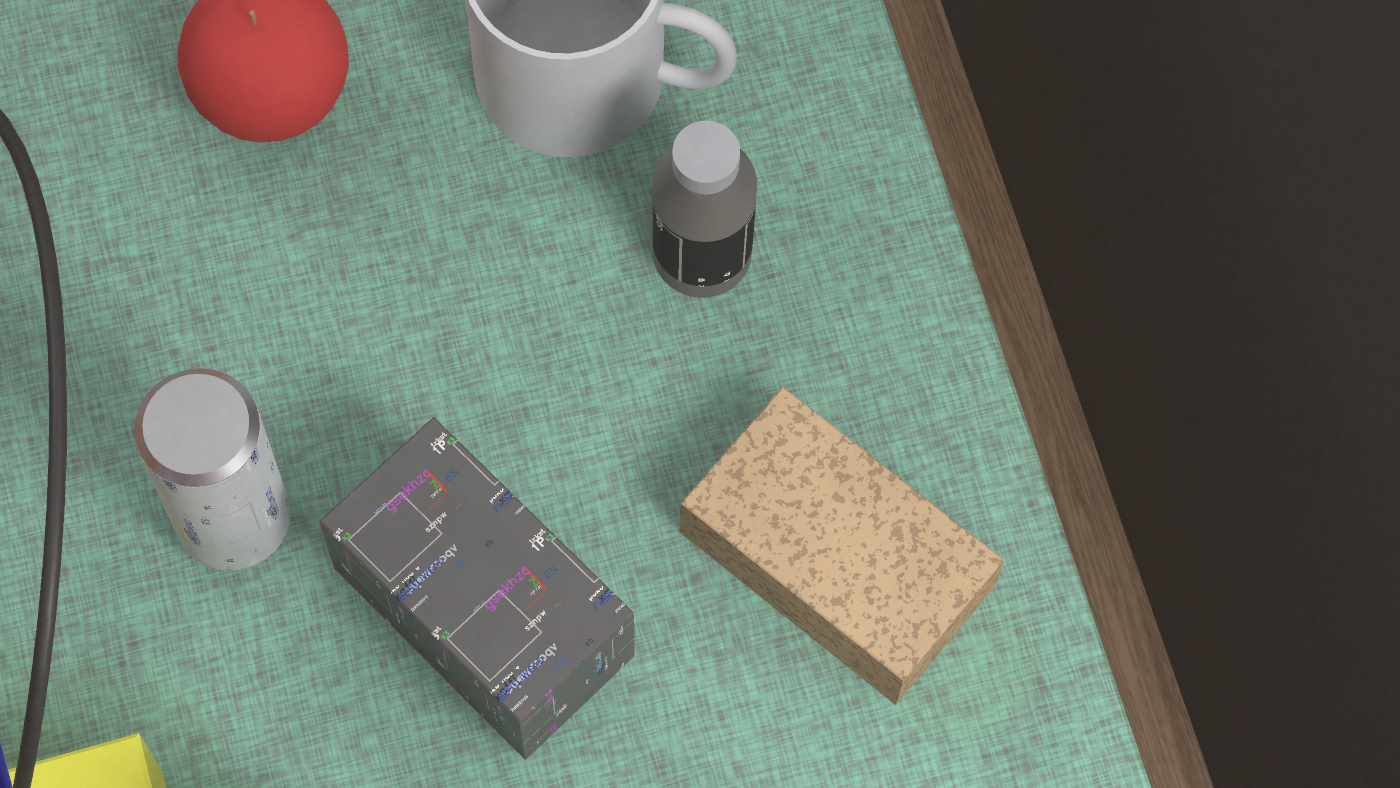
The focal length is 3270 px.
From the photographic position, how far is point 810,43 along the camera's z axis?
5.225 feet

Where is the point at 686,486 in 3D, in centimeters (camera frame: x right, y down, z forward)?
(-0.6, 4.3, 151.6)

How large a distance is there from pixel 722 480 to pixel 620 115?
19.2 centimetres

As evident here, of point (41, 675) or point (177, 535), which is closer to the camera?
point (41, 675)

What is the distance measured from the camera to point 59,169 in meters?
1.564

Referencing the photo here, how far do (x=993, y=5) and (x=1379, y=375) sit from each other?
68.3cm

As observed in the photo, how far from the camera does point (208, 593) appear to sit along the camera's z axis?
1.495m

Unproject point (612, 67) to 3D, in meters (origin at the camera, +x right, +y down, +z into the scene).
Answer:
(-0.040, -0.149, 1.489)

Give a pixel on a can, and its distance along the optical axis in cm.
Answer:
(213, 468), 137.5 cm

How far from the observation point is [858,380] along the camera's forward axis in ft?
5.035

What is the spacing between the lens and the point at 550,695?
1.412 meters

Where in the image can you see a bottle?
(703, 211)

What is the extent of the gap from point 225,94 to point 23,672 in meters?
0.281

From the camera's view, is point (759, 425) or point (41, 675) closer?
point (41, 675)

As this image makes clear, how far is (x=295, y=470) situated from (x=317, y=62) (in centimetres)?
19.0

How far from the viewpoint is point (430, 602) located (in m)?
1.419

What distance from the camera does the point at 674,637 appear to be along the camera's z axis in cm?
149.2

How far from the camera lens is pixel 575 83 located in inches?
58.76

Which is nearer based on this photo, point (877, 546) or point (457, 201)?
point (877, 546)
